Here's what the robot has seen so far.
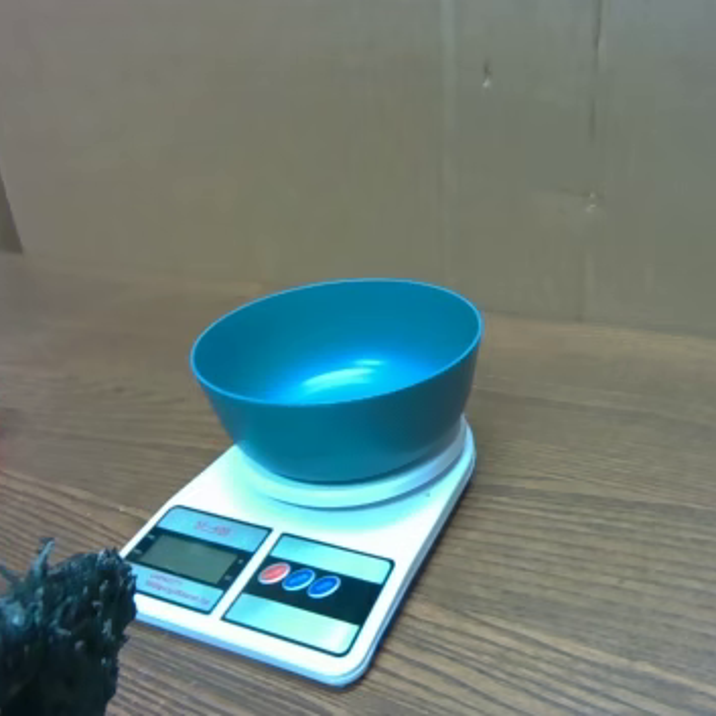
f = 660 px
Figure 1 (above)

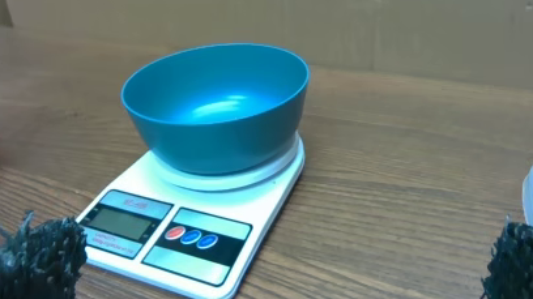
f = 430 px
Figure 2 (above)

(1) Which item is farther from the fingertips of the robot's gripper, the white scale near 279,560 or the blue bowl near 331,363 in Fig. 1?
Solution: the blue bowl
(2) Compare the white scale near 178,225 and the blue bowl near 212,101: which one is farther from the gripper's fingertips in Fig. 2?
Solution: the blue bowl
